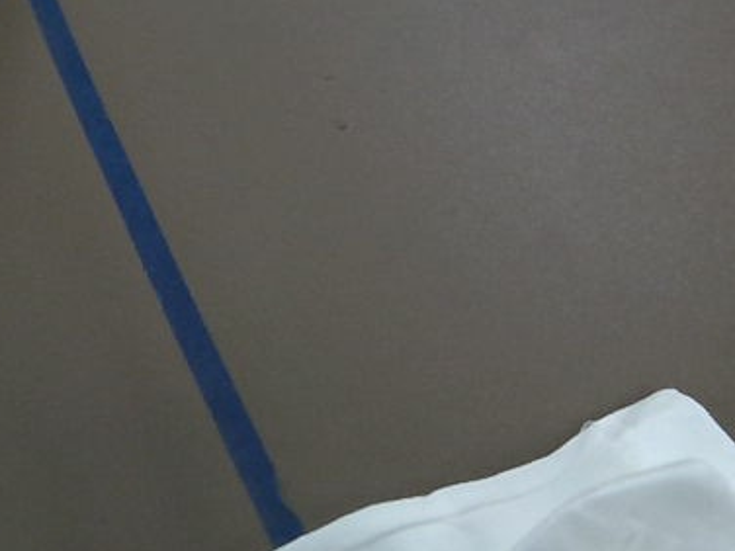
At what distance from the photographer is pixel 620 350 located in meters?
0.25

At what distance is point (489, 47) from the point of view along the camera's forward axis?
0.30 m

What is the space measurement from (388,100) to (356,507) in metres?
0.14

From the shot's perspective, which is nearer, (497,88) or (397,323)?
(397,323)

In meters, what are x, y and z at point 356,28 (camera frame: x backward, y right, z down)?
(-0.323, -0.003, -0.087)

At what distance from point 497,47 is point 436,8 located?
0.093 feet

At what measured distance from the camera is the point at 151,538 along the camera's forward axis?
0.878ft

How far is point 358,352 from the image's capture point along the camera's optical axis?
0.899 feet

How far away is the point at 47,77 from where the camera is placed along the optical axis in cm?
34.9

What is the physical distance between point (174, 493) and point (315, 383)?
51 millimetres

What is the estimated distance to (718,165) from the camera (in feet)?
0.88

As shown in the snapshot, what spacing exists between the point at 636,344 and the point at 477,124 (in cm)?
9.1

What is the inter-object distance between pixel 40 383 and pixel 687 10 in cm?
24.1

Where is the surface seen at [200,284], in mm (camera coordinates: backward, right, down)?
(-297, -53, 3)

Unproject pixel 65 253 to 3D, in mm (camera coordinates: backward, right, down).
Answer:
(-316, -100, -7)

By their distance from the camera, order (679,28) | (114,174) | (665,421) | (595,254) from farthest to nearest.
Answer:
(114,174)
(679,28)
(595,254)
(665,421)

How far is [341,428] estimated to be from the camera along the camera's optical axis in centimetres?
26.6

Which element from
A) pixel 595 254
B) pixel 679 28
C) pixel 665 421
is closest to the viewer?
pixel 665 421

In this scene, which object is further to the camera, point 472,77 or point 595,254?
point 472,77

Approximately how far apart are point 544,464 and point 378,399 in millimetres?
53

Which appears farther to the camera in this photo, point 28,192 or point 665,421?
point 28,192

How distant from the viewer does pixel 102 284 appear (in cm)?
30.7

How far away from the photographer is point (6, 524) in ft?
0.92
